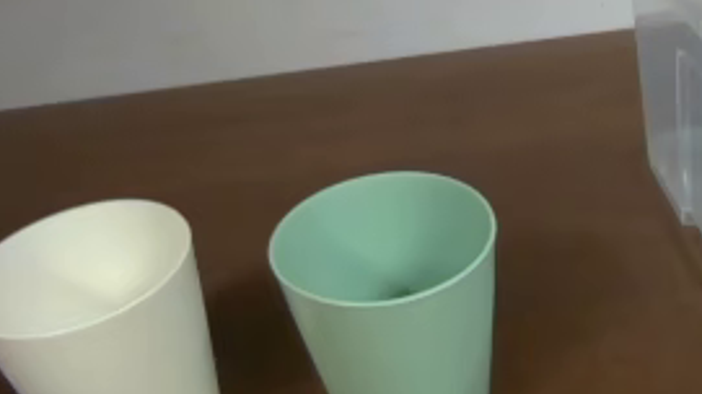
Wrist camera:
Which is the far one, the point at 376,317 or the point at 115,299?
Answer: Between the point at 376,317 and the point at 115,299, the one lying at greater depth is the point at 115,299.
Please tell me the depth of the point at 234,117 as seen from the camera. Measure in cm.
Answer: The camera is separated from the point at 234,117 by 58.9 cm.
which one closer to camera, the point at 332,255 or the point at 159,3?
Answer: Comparing the point at 332,255 and the point at 159,3, the smaller distance from the camera belongs to the point at 332,255.
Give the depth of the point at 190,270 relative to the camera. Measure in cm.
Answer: Seen from the camera, the point at 190,270 lies at a depth of 31.4 cm.
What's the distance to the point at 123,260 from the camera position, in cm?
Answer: In camera coordinates, the point at 123,260 has a depth of 35.3 cm.
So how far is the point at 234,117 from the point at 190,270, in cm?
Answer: The point at 234,117 and the point at 190,270 are 28.8 cm apart.
